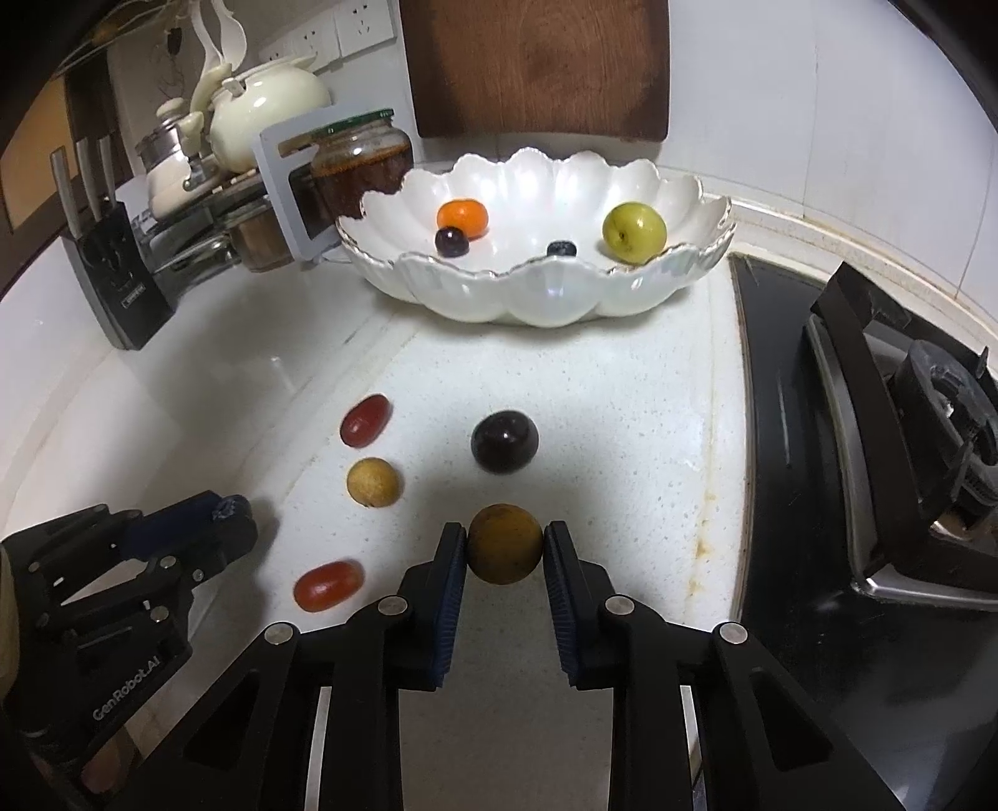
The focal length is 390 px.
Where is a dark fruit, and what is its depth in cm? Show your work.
Position in the image: (504, 440)
Edge pixels: (473, 455), (536, 428)
Size in pixels = √((536 - 473)² + (455 - 428)²) = 69 px
Actual size ≈ 2.9 cm
Depth = focal length × actual size / size in pixels = 390 × 2.9 / 69 = 16.4 cm
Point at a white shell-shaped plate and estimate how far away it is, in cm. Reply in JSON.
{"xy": [538, 201], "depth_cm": 33.5}
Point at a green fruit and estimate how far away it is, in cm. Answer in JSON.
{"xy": [632, 229], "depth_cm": 23.4}
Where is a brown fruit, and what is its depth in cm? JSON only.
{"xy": [504, 533], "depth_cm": 11.3}
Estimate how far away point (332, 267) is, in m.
0.346
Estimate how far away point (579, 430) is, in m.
0.181
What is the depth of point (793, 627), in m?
0.102
